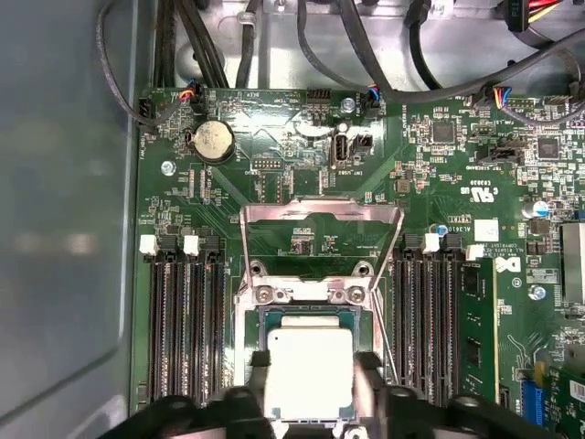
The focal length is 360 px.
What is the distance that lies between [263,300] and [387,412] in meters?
0.090

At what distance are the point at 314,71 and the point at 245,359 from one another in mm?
164

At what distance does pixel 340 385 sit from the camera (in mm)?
176

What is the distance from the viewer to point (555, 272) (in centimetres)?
19.1

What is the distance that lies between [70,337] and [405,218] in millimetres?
159

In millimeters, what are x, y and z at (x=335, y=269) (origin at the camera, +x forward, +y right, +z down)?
(188, 22, 23)

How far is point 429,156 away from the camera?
19.4cm

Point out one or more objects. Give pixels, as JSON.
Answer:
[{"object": "cpu cover", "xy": [320, 207]}]

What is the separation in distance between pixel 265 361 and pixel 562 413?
141mm

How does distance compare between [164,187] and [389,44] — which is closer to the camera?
[164,187]

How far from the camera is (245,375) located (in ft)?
0.598

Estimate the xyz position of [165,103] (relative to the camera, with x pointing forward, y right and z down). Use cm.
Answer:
(19.1, -6.7, -6.4)

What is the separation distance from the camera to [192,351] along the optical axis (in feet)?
0.594

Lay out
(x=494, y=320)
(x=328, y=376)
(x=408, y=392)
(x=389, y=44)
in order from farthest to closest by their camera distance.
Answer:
(x=389, y=44) → (x=328, y=376) → (x=494, y=320) → (x=408, y=392)

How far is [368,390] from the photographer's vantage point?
12.2 cm

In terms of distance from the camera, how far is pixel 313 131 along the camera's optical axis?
193mm

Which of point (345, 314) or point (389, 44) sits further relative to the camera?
point (389, 44)

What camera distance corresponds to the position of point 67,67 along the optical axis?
130 mm
